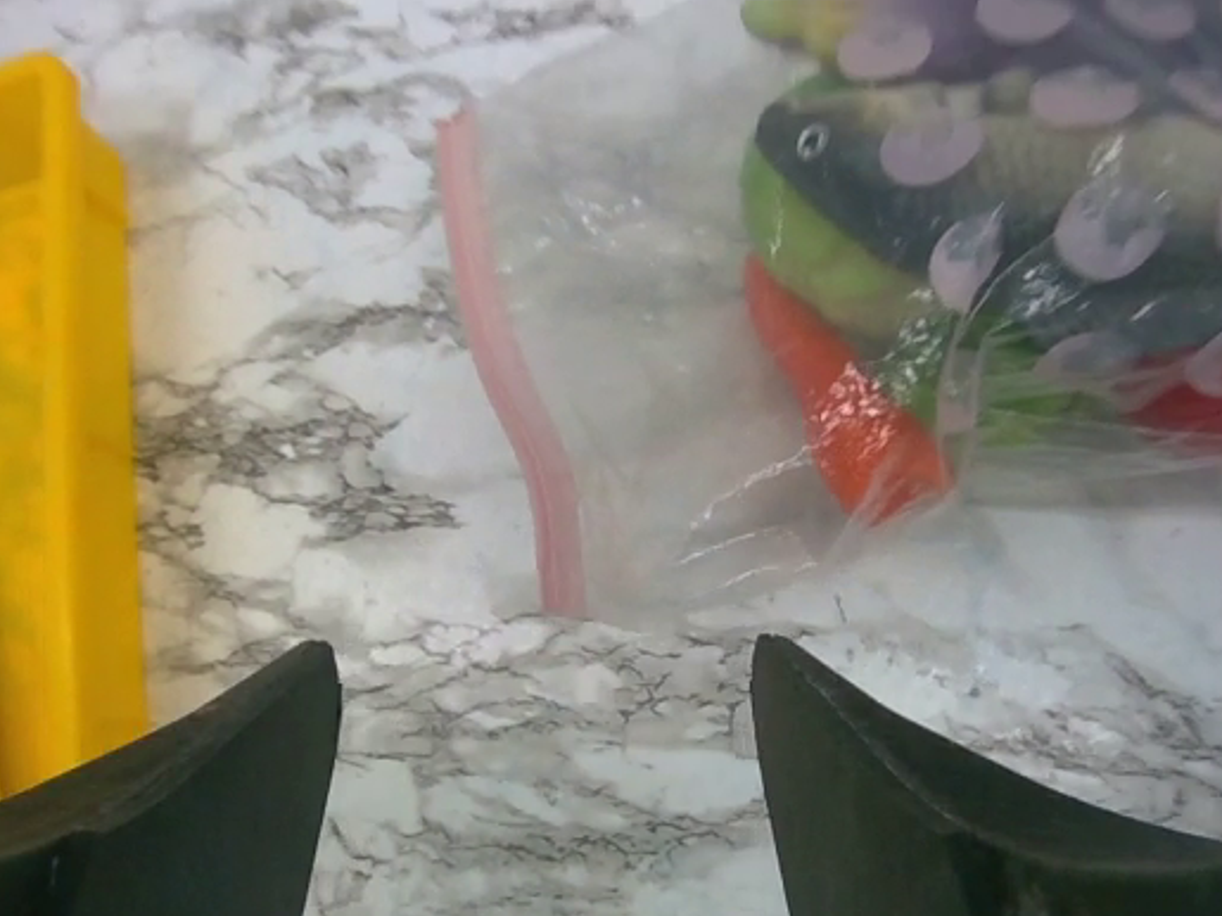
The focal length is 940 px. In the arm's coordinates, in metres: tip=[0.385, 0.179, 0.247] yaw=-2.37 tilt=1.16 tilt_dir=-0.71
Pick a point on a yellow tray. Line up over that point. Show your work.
Yellow tray: pixel (17, 520)
Where the gripper would land: (685, 744)
Error right in the image ≈ -0.312 m
Error up in the image ≈ 0.111 m
Image right, in the arm's axes = (cos(yaw), sin(yaw)) = (cos(-2.37), sin(-2.37)) = (-0.717, -0.697)
Image up, in the arm's axes = (-sin(yaw), cos(yaw)) = (0.697, -0.717)
Move = error right · image right + error up · image up = -0.312 · (-0.717, -0.697) + 0.111 · (0.697, -0.717) = (0.301, 0.138) m
Goal = tip + move = (0.385, 0.179) + (0.301, 0.138) = (0.686, 0.317) m
Length of the move = √(0.301² + 0.138²) = 0.331 m
Lined up to begin with (within 0.02 m)? 0.331 ≥ 0.02, so no
